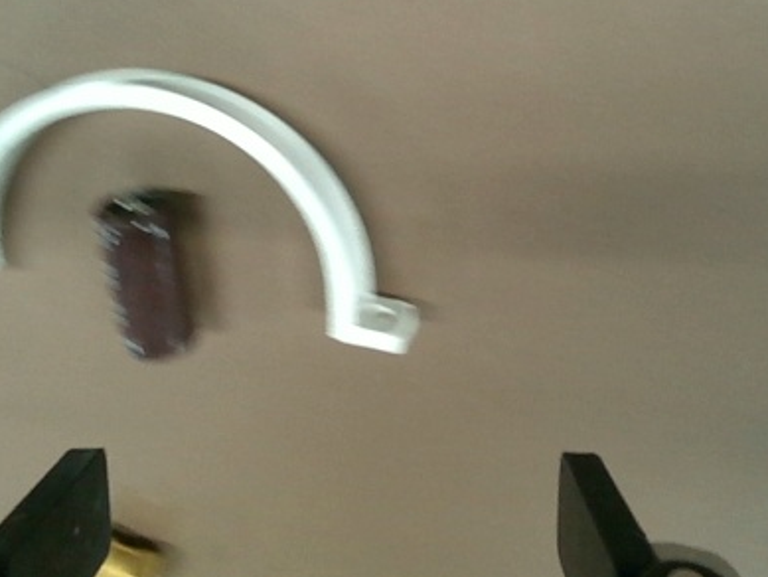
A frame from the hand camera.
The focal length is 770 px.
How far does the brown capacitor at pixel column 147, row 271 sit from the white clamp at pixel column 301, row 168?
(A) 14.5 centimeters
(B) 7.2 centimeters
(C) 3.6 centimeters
(B) 7.2 centimeters
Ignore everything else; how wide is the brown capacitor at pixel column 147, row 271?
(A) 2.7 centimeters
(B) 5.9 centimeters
(A) 2.7 centimeters
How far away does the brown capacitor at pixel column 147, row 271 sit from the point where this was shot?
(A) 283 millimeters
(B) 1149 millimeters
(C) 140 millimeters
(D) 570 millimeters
(A) 283 millimeters
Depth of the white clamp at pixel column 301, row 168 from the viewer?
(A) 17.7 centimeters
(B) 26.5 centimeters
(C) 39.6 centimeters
(B) 26.5 centimeters
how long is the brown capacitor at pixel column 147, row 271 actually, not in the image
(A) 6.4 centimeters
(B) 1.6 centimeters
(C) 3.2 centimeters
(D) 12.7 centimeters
(A) 6.4 centimeters
